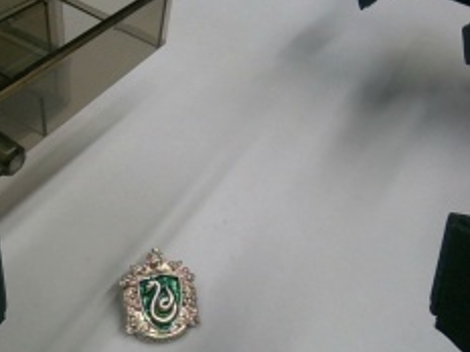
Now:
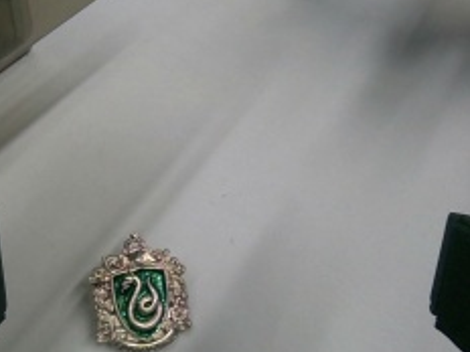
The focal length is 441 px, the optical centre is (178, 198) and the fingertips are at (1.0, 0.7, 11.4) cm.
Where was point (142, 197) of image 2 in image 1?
[160, 220]
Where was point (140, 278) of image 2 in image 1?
[160, 282]
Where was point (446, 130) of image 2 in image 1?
[410, 166]
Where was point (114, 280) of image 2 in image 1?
[139, 283]
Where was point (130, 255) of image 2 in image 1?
[152, 265]
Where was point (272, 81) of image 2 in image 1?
[264, 127]
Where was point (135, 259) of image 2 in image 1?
[155, 267]
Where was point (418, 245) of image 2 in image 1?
[387, 260]
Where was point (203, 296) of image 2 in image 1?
[209, 299]
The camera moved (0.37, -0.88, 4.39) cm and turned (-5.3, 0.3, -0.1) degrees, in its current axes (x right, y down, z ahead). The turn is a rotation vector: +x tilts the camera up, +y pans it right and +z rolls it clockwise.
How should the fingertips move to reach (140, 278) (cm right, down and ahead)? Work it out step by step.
In image 1: (160, 282)
Lens distortion: small
With the camera's turn undone = (160, 282) rotated by (5.3, -0.3, 0.1) degrees = (158, 240)
Disparity in y = 240 - 278 = -38 px
Pixels from centre = 240 - 198 = 42 px
Depth = (focal length * move down - pixels from centre * move ahead) / disparity = (441 * (-0.88) - 42 * 4.39) / (-38) = (-388.08 - 184.38) / (-38) = -572.46 / (-38) = 15.1 cm
Right of the camera = (x - centre x) * depth / focal length = (140 - 178) * 15.1 / 441 = -1.3 cm
Down from the camera = (y - centre y) * depth / focal length = (278 - 198) * 15.1 / 441 = 2.7 cm
From the fingertips = (right, down, depth) - fingertips = (-1.3, 2.7, 15.1) - (1.0, 0.7, 11.4) = (-2.3, 2.0, 3.7) cm
Between the fingers? no
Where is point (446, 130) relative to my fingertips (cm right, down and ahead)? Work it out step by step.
In image 1: (410, 166)
Lens distortion: small
With the camera's turn undone = (410, 166) rotated by (5.3, -0.3, 0.1) degrees = (410, 125)
Disparity in x = 410 - 446 = -36 px
Pixels from centre = 410 - 178 = 232 px
Depth = (focal length * move right - pixels from centre * move ahead) / disparity = (441 * 0.37 - 232 * 4.39) / (-36) = (163.17 - 1018.48) / (-36) = -855.31 / (-36) = 23.8 cm
Right of the camera = (x - centre x) * depth / focal length = (446 - 178) * 23.8 / 441 = 14.5 cm
Down from the camera = (y - centre y) * depth / focal length = (130 - 198) * 23.8 / 441 = -3.7 cm
From the fingertips = (right, down, depth) - fingertips = (14.5, -3.7, 23.8) - (1.0, 0.7, 11.4) = (13.5, -4.4, 12.4) cm
Between the fingers? no
